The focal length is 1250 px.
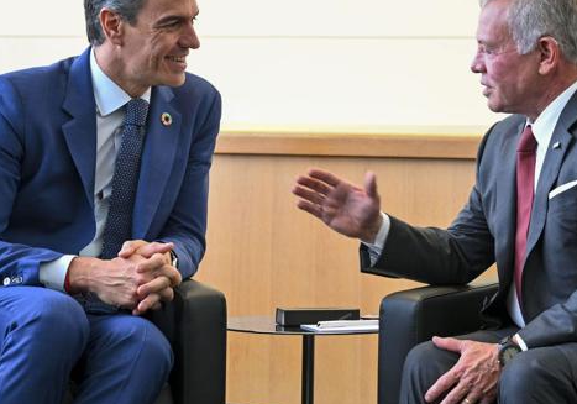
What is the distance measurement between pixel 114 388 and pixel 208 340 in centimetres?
25

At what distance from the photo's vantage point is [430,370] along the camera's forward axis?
2.69m

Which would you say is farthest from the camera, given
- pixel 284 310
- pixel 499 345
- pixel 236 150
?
pixel 236 150

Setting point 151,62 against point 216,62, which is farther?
point 216,62

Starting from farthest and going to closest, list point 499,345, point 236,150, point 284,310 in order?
point 236,150, point 284,310, point 499,345

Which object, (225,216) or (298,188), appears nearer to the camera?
(298,188)

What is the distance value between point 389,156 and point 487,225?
904mm

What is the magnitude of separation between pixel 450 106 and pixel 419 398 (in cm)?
185

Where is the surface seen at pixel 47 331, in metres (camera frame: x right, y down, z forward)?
(-0.51, 0.27, 2.65)

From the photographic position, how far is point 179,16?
3111 millimetres

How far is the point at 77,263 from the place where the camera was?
2903 millimetres

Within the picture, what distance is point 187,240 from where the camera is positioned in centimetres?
319

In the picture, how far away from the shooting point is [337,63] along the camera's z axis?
4.46 meters

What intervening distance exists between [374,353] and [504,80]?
1504 mm

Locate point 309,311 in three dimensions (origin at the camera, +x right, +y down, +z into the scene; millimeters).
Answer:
(56, 292, 3319)

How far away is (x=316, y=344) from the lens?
4197mm

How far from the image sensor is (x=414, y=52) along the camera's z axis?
14.4 ft

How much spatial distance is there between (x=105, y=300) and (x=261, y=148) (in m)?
1.35

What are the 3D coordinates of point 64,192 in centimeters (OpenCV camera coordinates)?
(-55, -2, 306)

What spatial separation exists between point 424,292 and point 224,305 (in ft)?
1.51

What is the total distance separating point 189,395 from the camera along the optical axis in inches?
111

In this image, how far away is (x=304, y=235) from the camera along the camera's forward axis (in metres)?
4.16

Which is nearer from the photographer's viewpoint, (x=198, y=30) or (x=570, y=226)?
(x=570, y=226)
